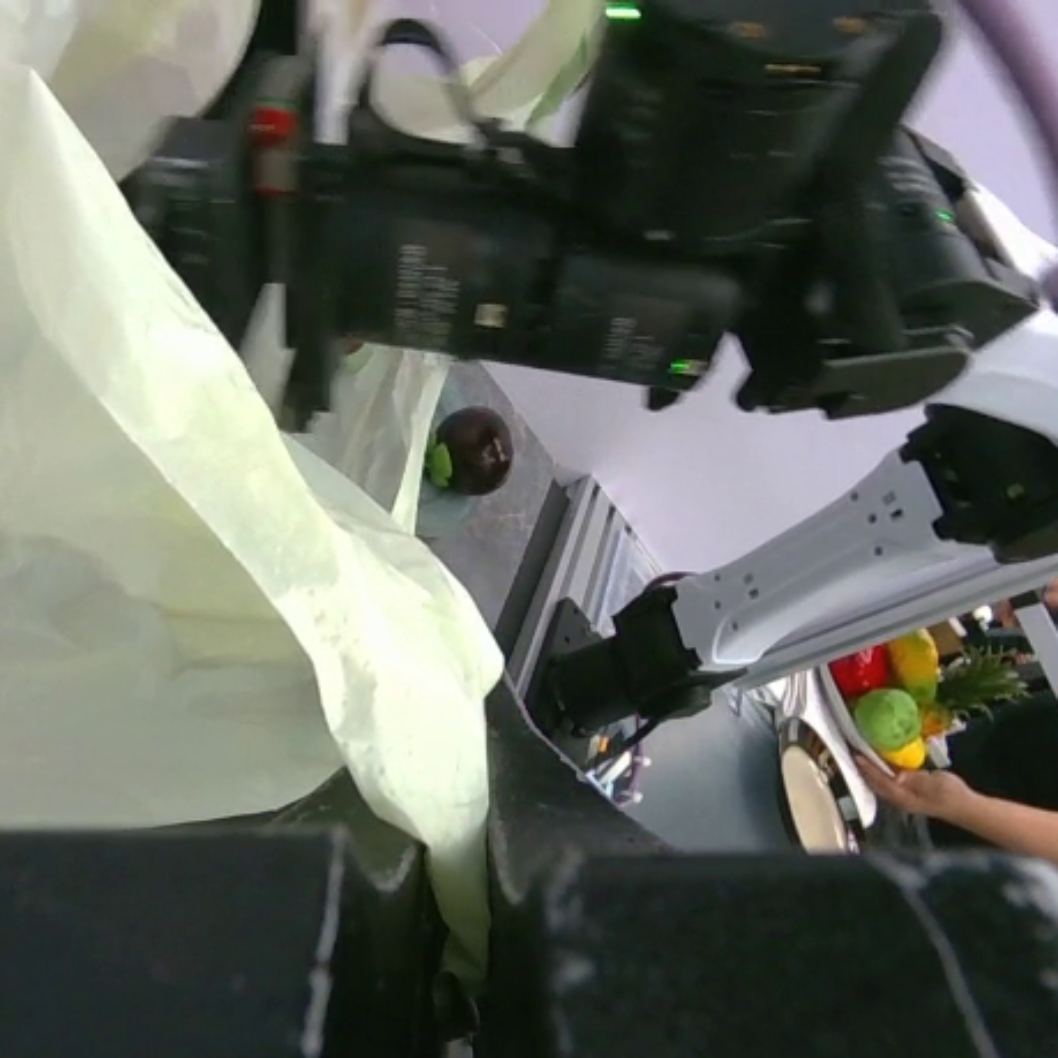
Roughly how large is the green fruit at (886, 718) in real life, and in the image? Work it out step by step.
Physical span ≈ 7.8 cm
Endpoints: (886, 690), (886, 750)
Apparent span = 750 - 690 = 60 px
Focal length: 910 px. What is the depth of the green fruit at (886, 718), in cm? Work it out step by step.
Depth = focal length · physical span / apparent span = 910 · 7.8 / 60 = 118.3 cm
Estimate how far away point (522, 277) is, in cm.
23.0
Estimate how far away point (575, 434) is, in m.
0.923
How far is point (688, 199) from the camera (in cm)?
20.3
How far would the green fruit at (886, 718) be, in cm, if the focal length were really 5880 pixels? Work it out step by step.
Depth = focal length · physical span / apparent span = 5880 · 7.8 / 60 = 764.4 cm
